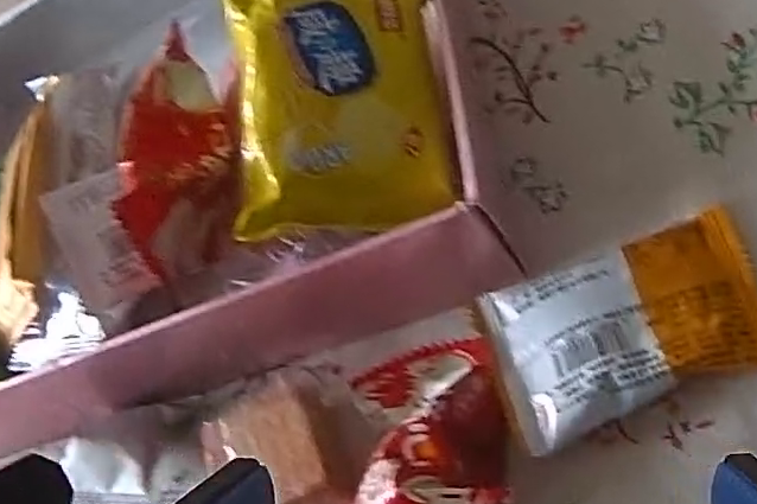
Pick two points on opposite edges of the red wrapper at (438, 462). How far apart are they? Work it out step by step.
Actual span ≈ 3.3 cm
Edges: (368, 462), (504, 462)
Span in pixels = 504 − 368 = 136 px
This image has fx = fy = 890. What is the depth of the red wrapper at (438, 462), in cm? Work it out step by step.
Depth = focal length × actual span ÷ span in pixels = 890 × 3.3 ÷ 136 = 21.6 cm
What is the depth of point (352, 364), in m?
0.25
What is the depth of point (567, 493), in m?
0.21
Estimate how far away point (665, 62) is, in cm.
25.8
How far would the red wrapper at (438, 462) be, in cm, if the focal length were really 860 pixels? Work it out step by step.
Depth = focal length × actual span ÷ span in pixels = 860 × 3.3 ÷ 136 = 20.9 cm
